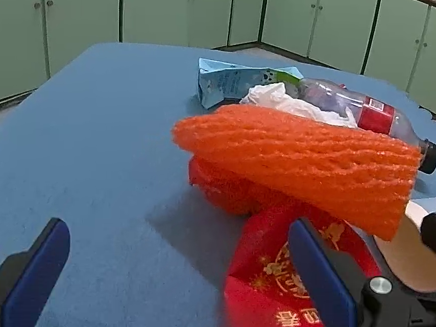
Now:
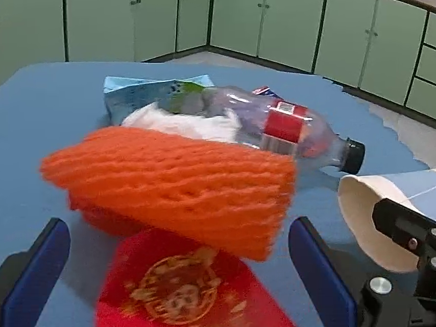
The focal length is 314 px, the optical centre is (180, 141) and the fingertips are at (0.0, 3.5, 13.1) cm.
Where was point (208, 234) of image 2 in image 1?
[352, 206]
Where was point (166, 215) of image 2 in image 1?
[315, 184]
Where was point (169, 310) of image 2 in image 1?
[297, 285]
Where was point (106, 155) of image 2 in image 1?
[252, 123]
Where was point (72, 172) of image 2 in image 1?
[212, 136]
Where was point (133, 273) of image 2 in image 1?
[268, 246]
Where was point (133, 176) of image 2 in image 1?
[284, 144]
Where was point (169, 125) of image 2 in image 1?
[295, 110]
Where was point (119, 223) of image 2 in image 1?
[242, 198]
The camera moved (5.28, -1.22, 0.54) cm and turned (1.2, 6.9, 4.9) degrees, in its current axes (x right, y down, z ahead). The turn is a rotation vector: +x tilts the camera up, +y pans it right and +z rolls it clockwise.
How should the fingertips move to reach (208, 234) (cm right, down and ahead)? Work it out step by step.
Match in image 1: (352, 206)
Lens distortion: too large to triangulate
Depth by eye ≈ 12.5 cm
Right of the camera = (x − centre x) × depth / focal length = (208 − 180) × 12.5 / 314 = 1.1 cm
Down from the camera = (y − centre y) × depth / focal length = (234 − 141) × 12.5 / 314 = 3.7 cm
From the fingertips = (right, down, depth) − fingertips = (1.1, 3.7, 12.5) − (0.0, 3.5, 13.1) = (1.1, 0.2, -0.6) cm
Would the fingertips close on that exact spot? yes
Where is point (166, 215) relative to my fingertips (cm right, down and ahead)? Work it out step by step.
Match in image 1: (315, 184)
Lens distortion: too large to triangulate
Depth by eye ≈ 12.8 cm
Right of the camera = (x − centre x) × depth / focal length = (166 − 180) × 12.8 / 314 = -0.6 cm
Down from the camera = (y − centre y) × depth / focal length = (215 − 141) × 12.8 / 314 = 3.0 cm
From the fingertips = (right, down, depth) − fingertips = (-0.6, 3.0, 12.8) − (0.0, 3.5, 13.1) = (-0.6, -0.5, -0.3) cm
Would the fingertips close on that exact spot? yes
